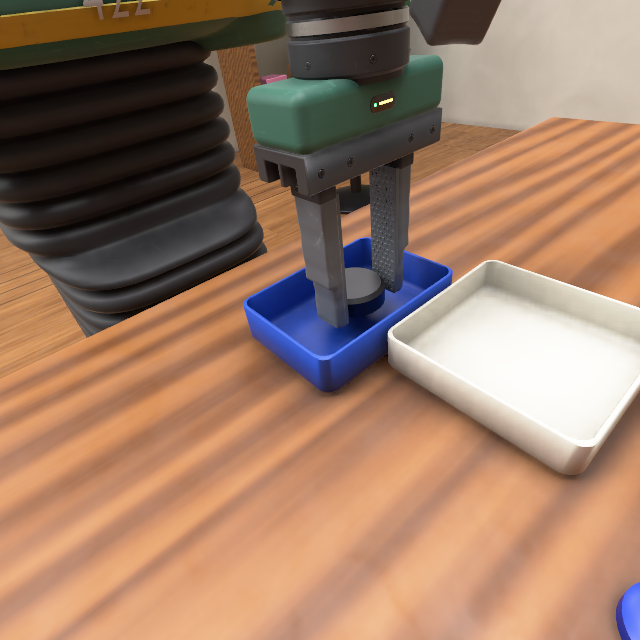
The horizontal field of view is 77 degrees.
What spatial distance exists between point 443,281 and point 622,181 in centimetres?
35.7

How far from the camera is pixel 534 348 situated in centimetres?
28.1

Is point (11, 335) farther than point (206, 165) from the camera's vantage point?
Yes

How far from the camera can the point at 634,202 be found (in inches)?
17.37

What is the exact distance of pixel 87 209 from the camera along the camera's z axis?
48.2 cm

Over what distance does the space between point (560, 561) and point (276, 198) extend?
2.734 meters

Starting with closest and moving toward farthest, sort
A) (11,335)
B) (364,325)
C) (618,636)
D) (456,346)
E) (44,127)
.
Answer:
(618,636) < (456,346) < (364,325) < (44,127) < (11,335)

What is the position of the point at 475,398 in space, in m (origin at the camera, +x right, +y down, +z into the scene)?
(0.089, 0.045, 0.230)

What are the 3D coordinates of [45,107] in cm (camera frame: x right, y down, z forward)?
(-28.6, -22.1, 41.9)

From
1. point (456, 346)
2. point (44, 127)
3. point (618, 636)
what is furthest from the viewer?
point (44, 127)

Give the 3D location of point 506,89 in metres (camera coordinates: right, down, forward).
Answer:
(1.505, -1.860, 3.249)

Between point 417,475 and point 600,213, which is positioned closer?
point 417,475

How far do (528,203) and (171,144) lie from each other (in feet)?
1.456

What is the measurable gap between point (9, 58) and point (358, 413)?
0.421 metres

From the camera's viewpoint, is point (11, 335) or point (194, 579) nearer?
point (194, 579)

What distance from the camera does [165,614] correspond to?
18.1cm

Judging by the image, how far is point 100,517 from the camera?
22.1 centimetres

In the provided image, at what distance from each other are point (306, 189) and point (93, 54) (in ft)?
1.164

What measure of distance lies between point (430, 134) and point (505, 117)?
378.2 cm

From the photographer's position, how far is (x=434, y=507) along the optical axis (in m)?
0.205

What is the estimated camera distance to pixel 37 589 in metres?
0.195

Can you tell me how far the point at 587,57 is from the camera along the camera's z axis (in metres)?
2.763

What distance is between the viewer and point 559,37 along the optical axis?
282.9 centimetres
